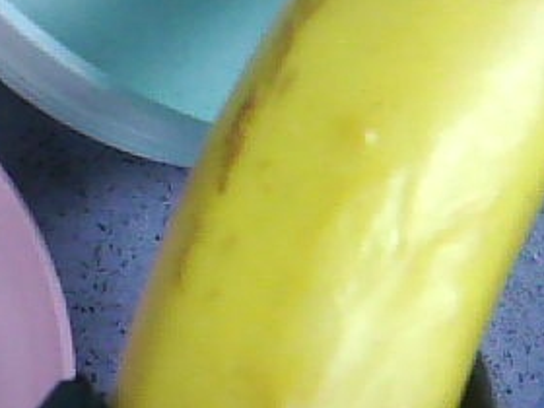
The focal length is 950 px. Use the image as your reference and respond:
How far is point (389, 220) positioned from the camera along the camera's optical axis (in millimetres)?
98

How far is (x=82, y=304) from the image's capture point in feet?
0.913

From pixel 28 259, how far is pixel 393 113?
17.0 cm

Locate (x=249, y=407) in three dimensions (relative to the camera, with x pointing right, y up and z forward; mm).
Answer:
(-2, -21, 97)

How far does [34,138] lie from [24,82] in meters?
0.070

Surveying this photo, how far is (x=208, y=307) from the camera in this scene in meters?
0.100

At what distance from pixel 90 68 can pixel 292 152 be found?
0.340ft

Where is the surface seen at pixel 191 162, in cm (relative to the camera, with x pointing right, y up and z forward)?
(-2.0, 1.0, 23.2)

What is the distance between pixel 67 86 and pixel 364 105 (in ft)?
0.382

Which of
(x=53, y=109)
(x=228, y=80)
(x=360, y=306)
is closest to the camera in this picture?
(x=360, y=306)

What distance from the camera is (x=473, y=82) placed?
101 millimetres

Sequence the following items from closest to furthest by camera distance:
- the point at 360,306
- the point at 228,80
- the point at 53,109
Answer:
the point at 360,306, the point at 53,109, the point at 228,80

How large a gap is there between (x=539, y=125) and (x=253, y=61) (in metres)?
0.033

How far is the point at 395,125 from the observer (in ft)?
0.326

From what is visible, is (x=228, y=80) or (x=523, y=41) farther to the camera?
(x=228, y=80)

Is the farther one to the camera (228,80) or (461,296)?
(228,80)

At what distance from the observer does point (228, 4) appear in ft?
1.045

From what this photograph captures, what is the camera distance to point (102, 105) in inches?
8.06

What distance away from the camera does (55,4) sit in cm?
29.0

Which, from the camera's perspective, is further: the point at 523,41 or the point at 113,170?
the point at 113,170

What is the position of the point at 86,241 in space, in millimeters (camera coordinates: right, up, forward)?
(-55, -11, 284)

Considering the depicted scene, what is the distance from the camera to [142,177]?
297 millimetres
